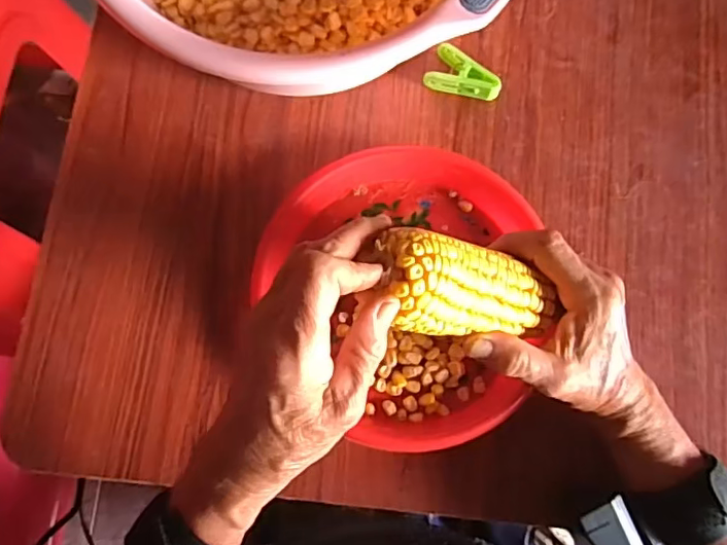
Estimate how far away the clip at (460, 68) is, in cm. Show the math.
Edges: (436, 52), (502, 85)
Actual span ≈ 5.7 cm
Span in pixels = √((502 - 436)² + (85 - 52)²) = 74 px
Focal length ≈ 590 px
Distance from the camera = focal length × actual span / span in pixels = 590 × 5.7 / 74 = 45.4 cm
